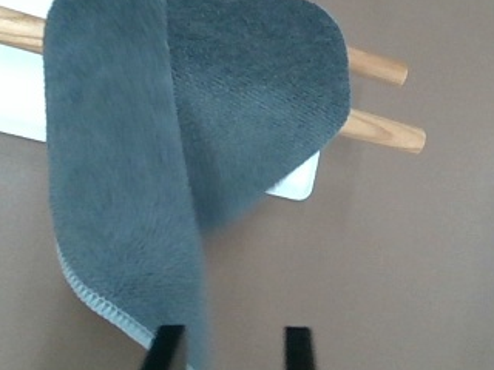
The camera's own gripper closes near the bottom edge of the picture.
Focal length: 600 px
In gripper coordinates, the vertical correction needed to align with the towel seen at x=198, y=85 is 2.9 inches up.
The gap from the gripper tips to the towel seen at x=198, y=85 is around 4.6 inches.
